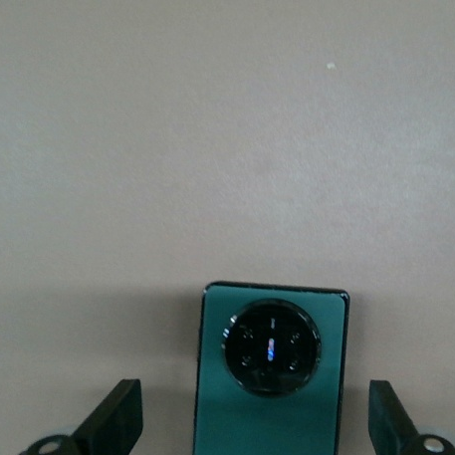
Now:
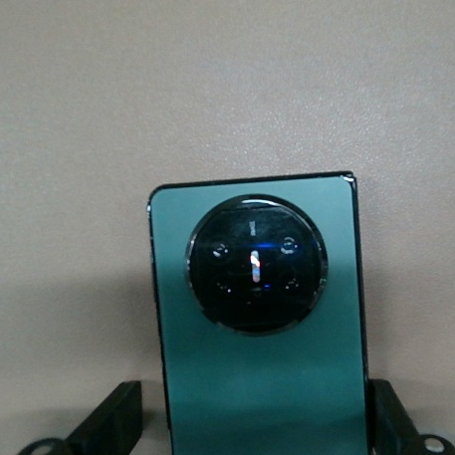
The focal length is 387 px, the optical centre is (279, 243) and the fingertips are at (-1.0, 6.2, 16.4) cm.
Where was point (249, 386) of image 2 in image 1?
[253, 431]
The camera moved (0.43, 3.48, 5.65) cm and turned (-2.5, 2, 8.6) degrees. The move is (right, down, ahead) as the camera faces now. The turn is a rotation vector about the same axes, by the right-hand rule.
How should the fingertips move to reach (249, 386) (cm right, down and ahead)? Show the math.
In image 1: (253, 431)
Lens distortion: small
Corrected for the turn = (253, 431) rotated by (2.5, -2, -8.6) degrees = (267, 414)
Parallax in y = 414 - 386 = 28 px
Pixels from centre = 414 - 243 = 171 px
Depth = (focal length * move down - pixels from centre * move ahead) / parallax = (387 * 3.48 - 171 * 5.65) / 28 = (1346.76 - 966.15) / 28 = 380.61 / 28 = 13.6 cm
Right of the camera = (x - centre x) * depth / focal length = (249 - 279) * 13.6 / 387 = -1.1 cm
Down from the camera = (y - centre y) * depth / focal length = (386 - 243) * 13.6 / 387 = 5.0 cm
Offset = (right, down, depth) - fingertips = (-1.1, 5.0, 13.6) - (-1.0, 6.2, 16.4) = (-0.1, -1.2, -2.8) cm
Between the fingers? maybe
